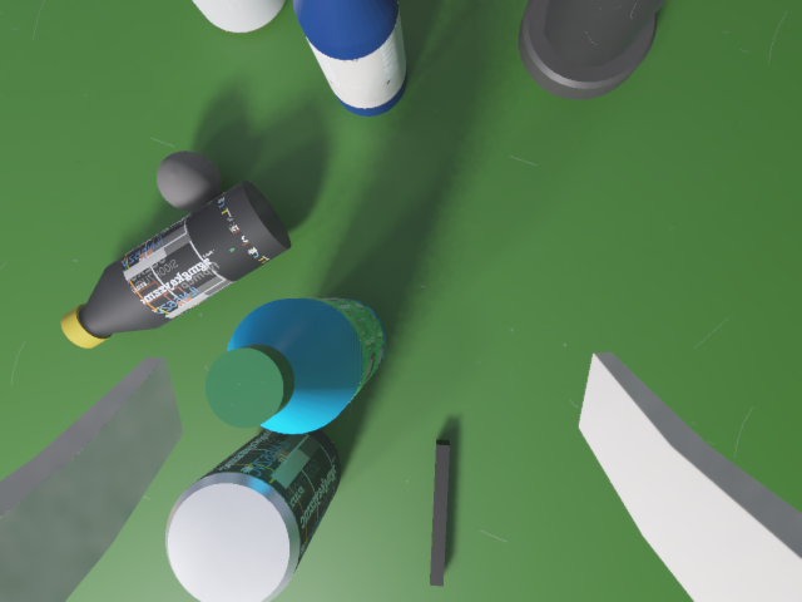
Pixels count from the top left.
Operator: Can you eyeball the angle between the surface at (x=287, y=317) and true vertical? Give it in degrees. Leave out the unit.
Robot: 30
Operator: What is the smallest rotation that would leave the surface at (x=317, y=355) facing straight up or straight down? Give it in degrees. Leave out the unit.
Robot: 60
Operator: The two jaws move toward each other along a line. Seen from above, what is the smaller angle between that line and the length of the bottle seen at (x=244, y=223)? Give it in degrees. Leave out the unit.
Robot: 30
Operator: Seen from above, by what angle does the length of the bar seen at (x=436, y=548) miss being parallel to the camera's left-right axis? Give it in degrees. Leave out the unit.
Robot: 87
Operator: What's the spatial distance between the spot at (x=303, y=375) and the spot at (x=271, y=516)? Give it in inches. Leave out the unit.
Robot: 4
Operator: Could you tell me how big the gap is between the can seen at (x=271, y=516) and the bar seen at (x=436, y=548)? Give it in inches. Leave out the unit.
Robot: 3
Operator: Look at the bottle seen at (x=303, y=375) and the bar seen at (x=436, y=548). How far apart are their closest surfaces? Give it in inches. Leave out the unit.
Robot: 3
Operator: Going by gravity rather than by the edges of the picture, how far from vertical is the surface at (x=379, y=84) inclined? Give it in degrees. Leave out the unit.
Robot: 0
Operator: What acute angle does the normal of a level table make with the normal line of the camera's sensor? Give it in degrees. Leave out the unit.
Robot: 5
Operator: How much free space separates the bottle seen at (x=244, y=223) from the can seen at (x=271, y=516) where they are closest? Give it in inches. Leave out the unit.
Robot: 4
